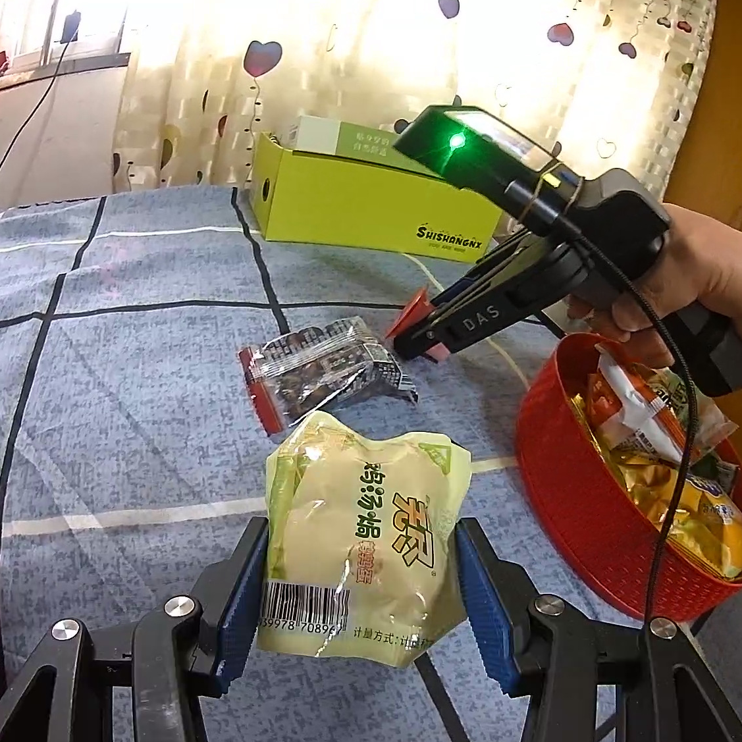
What is the distance between the camera and the red bowl located at (594, 524), in cm?
Answer: 16.7 cm
Is the pale yellow-green snack pouch located at (363, 515) small enough across to fit a 2 cm opening? (Y/N)
Answer: N
